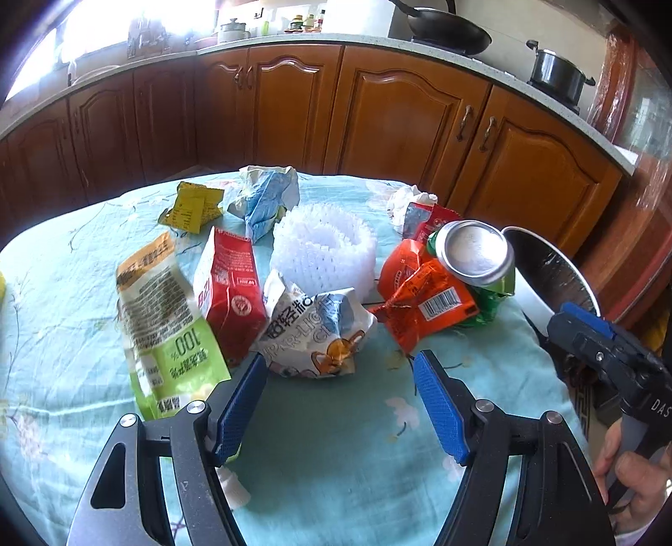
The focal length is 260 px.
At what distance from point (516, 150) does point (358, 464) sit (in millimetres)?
759

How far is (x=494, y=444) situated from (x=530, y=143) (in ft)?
2.465

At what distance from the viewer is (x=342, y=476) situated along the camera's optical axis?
0.422 feet

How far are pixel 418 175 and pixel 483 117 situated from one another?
0.281 metres

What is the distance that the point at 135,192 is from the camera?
11.27 inches

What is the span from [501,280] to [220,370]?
0.176 metres

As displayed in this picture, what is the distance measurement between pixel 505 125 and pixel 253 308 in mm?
738

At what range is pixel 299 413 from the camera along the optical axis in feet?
0.500

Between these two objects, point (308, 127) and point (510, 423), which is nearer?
point (510, 423)

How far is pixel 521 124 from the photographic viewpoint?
455 millimetres

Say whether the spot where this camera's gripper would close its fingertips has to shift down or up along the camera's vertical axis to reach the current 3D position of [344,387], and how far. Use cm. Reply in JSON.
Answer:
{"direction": "down", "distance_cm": 3.5}

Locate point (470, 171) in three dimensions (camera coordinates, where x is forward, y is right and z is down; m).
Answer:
(0.627, 0.372, -0.328)

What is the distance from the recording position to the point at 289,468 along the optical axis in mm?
127

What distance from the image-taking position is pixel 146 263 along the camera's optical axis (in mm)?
131

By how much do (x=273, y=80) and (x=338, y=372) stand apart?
103.7 centimetres

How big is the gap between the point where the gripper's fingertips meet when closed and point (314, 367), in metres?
0.031

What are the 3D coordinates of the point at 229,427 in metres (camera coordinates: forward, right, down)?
(0.069, -0.035, 0.045)

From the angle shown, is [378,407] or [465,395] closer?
[465,395]

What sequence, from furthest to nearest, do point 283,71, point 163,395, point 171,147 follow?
1. point 171,147
2. point 283,71
3. point 163,395

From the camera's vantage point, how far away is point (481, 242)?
0.168 m

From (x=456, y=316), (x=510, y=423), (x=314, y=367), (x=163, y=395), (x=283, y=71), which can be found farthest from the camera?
(x=283, y=71)

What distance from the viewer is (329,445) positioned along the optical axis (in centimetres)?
14.1

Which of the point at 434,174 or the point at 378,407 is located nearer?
the point at 378,407

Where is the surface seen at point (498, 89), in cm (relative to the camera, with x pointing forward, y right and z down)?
(43.0, 40.7, -50.6)

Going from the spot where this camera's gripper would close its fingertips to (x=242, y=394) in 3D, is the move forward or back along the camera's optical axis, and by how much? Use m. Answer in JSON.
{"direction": "back", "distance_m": 0.046}

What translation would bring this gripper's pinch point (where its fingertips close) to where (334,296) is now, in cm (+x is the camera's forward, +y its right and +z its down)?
(2.4, -0.3, -2.9)

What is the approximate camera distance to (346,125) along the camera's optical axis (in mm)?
736
